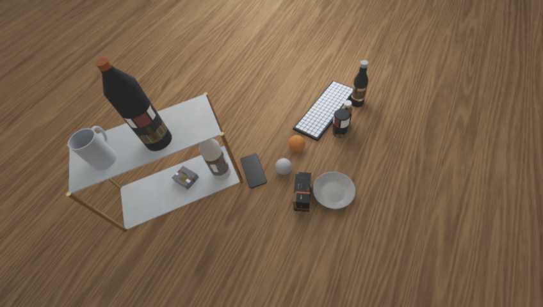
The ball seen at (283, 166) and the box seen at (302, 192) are 0.144 metres apart.
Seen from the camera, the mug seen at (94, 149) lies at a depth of 0.833 metres.
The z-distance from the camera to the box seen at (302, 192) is 1.037 metres.
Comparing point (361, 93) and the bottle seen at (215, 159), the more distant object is point (361, 93).
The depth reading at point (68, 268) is 1.064 metres.
